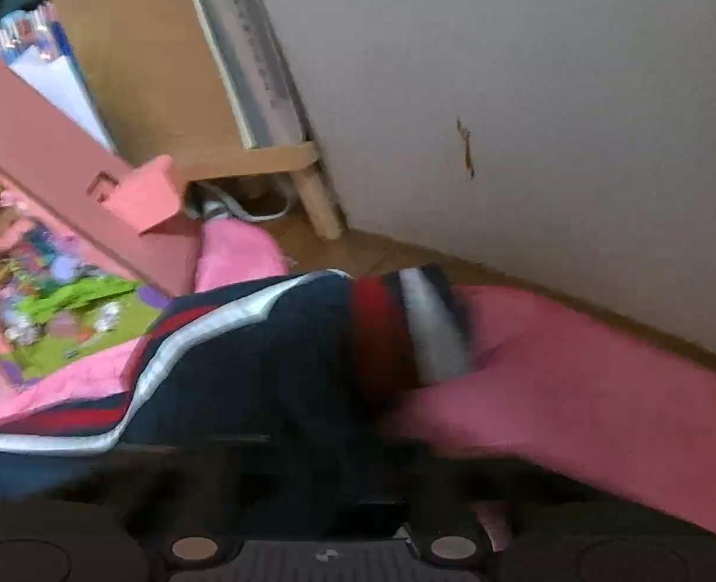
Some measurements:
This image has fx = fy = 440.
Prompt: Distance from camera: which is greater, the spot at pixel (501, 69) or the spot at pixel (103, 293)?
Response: spot at pixel (103, 293)

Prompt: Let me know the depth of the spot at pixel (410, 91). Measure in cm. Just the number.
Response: 18.0

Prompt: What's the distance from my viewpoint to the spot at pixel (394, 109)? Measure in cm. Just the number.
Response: 19.3

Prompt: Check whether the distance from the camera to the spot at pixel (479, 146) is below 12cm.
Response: Nope.

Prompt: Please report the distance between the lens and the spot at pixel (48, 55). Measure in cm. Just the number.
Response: 28.2

